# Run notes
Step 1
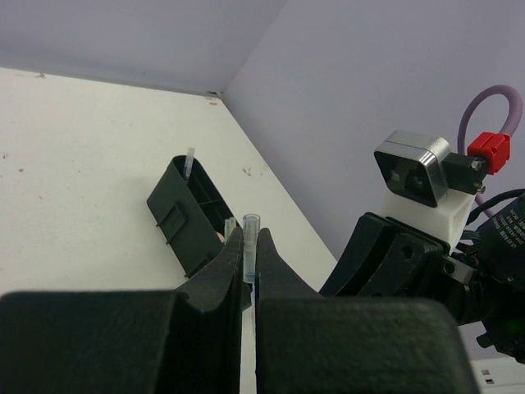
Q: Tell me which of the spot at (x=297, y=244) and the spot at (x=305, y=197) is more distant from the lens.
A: the spot at (x=305, y=197)
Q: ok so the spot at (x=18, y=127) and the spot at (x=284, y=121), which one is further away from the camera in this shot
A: the spot at (x=284, y=121)
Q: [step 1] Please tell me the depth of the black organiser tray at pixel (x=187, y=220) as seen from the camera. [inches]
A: 18.0 in
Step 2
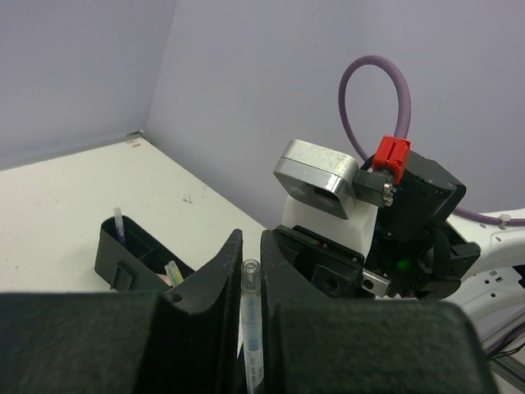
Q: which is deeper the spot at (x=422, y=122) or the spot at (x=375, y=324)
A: the spot at (x=422, y=122)
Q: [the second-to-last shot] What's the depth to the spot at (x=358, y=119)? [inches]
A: 28.8 in
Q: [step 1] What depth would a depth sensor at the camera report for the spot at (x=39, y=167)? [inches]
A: 17.1 in
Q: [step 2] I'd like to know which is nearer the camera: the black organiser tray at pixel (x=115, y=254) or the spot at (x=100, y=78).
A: the black organiser tray at pixel (x=115, y=254)
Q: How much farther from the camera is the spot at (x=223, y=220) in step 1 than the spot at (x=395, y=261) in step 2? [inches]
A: 7.7 in
